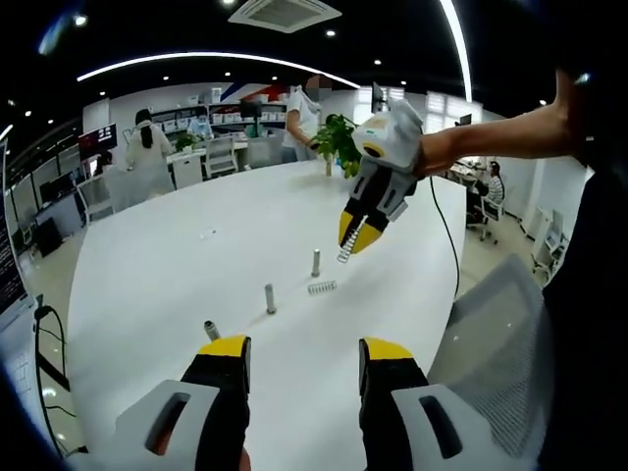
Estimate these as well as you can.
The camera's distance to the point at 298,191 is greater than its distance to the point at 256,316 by 53.5 cm.
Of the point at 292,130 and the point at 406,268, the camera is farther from the point at 292,130.
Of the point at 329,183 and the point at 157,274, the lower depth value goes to the point at 157,274.
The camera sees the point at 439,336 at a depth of 27.6 cm.
